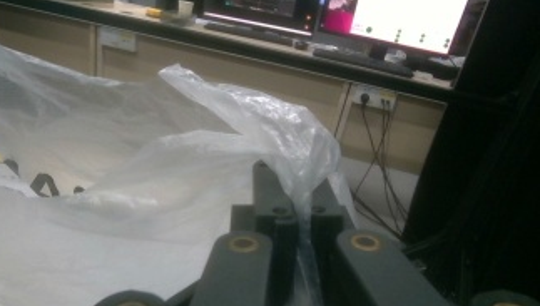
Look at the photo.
Q: Depth check: which is nearer the camera, point (477, 244) or point (315, 209)?
[1] point (315, 209)
[2] point (477, 244)
A: 1
Q: which is nearer, the wall socket at (370, 96) or point (524, 204)
[1] point (524, 204)
[2] the wall socket at (370, 96)
A: 1
Q: Where along the depth axis is point (455, 134), counting from the camera?
[1] 1.25 meters
[2] 0.57 meters
A: 1
Q: What is the depth value of point (403, 57)?
[1] 1.89 meters
[2] 3.18 meters
A: 1
Q: Give the 3D distance separating point (403, 57) and the wall socket at (370, 96).
[1] 0.42 meters
[2] 0.63 meters
A: 1
Q: What is the distance between the camera and point (495, 255)?
[1] 1.19 meters
[2] 0.63 meters
A: 1
Q: Estimate the distance between the camera and point (157, 67).
[1] 0.97 meters
[2] 1.73 meters
A: 2
Q: What's the distance between point (524, 204) and point (157, 67)?
[1] 4.96 meters
[2] 0.86 meters
[3] 1.54 meters
[4] 2.77 meters
A: 3
